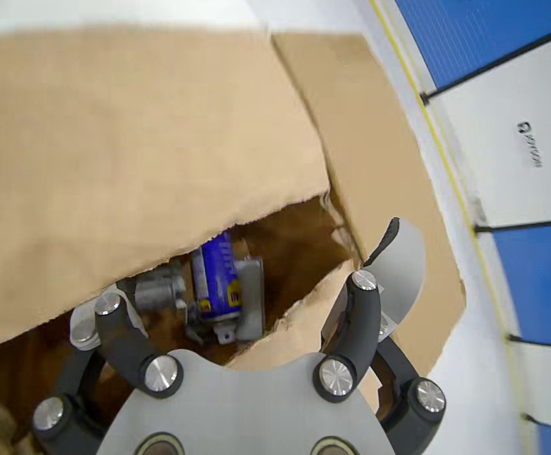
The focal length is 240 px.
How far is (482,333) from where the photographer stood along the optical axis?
7.712ft

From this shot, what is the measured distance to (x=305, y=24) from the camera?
147.3 cm

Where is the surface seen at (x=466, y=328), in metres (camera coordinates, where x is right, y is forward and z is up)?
(1.657, 2.175, -0.886)

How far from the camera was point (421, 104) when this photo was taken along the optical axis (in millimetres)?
2220

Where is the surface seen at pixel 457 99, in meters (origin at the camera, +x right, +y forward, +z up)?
(1.645, 2.130, 1.150)

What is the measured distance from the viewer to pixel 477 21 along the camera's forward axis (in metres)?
1.734

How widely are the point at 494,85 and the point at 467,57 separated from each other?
32.0 centimetres

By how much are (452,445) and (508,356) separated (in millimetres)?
1491

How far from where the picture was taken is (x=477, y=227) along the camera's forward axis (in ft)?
8.360

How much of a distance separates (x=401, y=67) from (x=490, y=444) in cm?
368.8

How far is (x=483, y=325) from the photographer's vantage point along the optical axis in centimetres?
239.4

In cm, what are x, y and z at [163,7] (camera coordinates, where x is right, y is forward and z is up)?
(-14.3, 27.2, 28.1)

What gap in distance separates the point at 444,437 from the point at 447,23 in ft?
10.766

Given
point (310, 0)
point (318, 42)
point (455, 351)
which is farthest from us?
point (455, 351)

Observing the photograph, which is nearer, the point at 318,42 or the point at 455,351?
the point at 318,42

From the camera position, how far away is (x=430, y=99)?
2.243 metres

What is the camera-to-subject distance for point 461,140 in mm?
2293

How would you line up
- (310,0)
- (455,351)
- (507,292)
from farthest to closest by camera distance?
(507,292), (455,351), (310,0)

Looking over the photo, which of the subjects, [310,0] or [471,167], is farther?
[471,167]

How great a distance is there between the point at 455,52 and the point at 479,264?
2002 millimetres

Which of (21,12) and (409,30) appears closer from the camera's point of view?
(21,12)

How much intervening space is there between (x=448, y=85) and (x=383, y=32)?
0.761m

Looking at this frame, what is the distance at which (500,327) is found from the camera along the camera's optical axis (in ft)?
8.624
